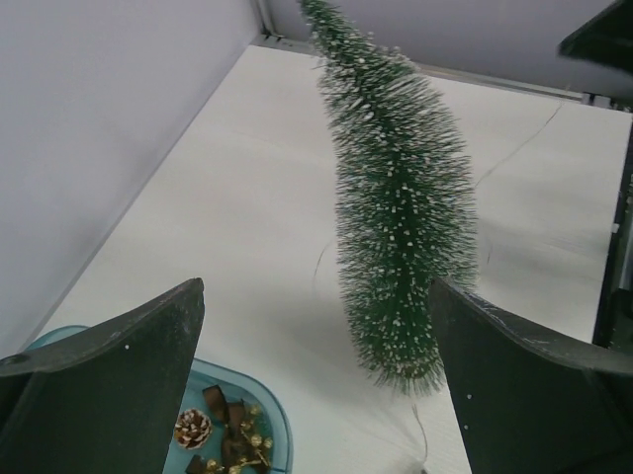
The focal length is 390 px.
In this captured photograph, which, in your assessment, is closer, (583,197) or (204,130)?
(583,197)

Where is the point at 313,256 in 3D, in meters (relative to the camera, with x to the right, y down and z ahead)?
(-0.010, 0.024, 0.563)

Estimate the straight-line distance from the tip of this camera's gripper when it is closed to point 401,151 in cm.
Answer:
12.9

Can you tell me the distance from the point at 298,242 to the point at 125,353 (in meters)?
0.488

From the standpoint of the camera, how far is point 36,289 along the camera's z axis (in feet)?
1.900

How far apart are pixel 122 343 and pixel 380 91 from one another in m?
0.189

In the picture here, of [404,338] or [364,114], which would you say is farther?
[404,338]

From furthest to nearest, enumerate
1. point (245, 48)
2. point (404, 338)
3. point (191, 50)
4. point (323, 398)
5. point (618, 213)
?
point (245, 48) → point (191, 50) → point (618, 213) → point (323, 398) → point (404, 338)

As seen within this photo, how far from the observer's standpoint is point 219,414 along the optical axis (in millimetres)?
453

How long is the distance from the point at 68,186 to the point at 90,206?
5.3 centimetres

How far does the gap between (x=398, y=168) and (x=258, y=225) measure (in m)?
0.384

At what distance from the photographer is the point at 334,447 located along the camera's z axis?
1.470 ft

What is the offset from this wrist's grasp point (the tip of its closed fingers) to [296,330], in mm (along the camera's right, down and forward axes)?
(-30, 104, 369)

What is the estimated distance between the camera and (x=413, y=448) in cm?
43.5

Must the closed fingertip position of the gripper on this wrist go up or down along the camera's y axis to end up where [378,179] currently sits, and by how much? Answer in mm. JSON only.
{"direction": "up", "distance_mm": 57}

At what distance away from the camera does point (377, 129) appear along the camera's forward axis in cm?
23.1

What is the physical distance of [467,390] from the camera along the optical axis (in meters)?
0.111

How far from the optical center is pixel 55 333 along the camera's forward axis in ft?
1.589

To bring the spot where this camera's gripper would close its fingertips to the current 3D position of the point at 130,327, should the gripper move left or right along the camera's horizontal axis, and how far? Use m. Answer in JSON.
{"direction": "left", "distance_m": 0.045}

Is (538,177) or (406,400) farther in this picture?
(538,177)

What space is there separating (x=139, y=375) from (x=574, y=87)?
0.801 metres

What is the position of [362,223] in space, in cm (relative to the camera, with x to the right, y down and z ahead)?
(3.0, -1.1, 27.0)

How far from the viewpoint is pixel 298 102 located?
0.707m

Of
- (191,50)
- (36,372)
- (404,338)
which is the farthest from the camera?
(191,50)

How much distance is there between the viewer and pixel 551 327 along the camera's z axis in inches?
18.51

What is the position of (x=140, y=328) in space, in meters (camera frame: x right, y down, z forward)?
(-0.045, 0.022, 0.097)

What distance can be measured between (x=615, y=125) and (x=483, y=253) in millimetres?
304
